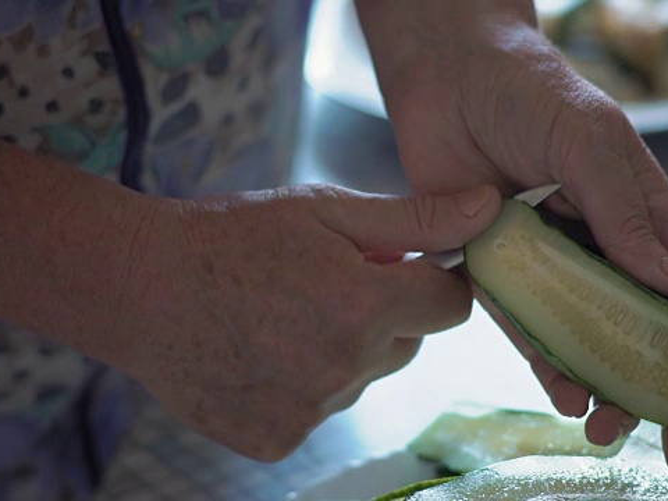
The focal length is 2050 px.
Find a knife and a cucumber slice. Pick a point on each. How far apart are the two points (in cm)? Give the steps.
Knife: at (459, 252), depth ≈ 74.3 cm
Cucumber slice: at (599, 320), depth ≈ 70.1 cm
Offset in the image plane ≈ 5.2 cm
Depth offset = 74.3 - 70.1 = 4.2 cm
Distance = √(offset in the image plane² + depth offset²) = √(5.2² + 4.2²) = 6.7 cm
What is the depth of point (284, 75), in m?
0.900
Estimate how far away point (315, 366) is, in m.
0.720
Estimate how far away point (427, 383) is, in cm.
93.1
